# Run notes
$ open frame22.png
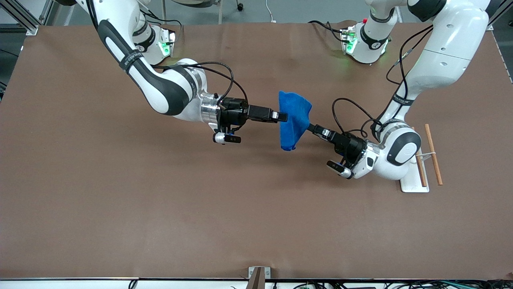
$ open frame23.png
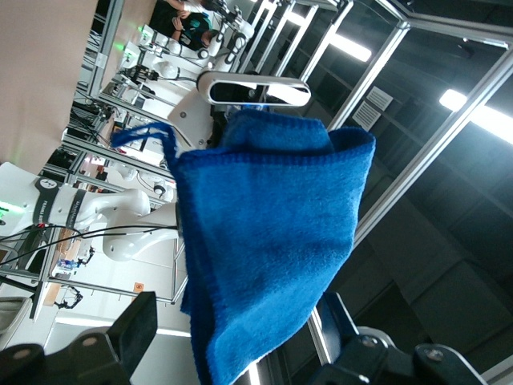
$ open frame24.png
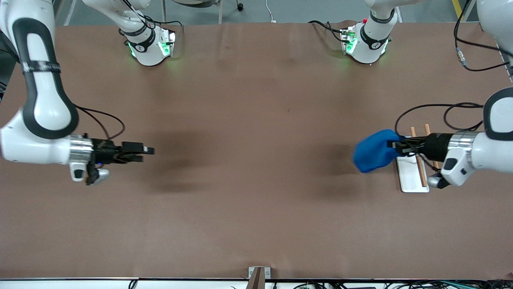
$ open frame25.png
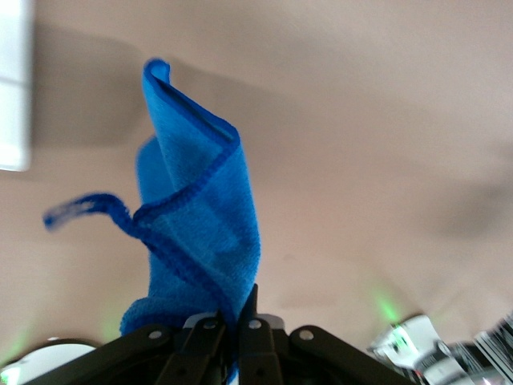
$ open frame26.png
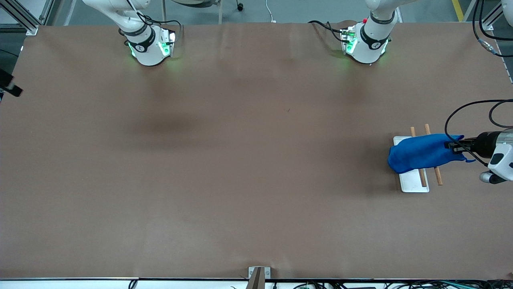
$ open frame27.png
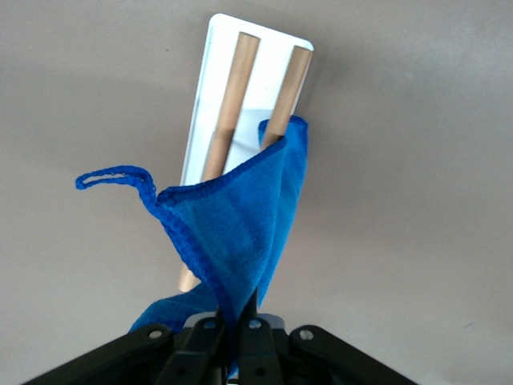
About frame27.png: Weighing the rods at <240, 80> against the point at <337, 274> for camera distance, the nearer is the rods at <240, 80>.
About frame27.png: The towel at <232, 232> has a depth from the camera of 15cm.
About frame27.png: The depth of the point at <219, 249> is 14cm.
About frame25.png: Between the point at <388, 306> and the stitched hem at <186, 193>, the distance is 95cm.
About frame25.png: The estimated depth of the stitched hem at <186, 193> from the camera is 15cm.
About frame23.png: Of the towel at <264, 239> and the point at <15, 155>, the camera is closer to the towel at <264, 239>.
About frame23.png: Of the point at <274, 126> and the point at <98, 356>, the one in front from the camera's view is the point at <98, 356>.
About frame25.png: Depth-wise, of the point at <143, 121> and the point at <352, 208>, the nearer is the point at <143, 121>.
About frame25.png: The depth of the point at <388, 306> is 94cm.
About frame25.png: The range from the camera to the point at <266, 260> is 62cm.
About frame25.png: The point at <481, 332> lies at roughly 143cm from the camera.
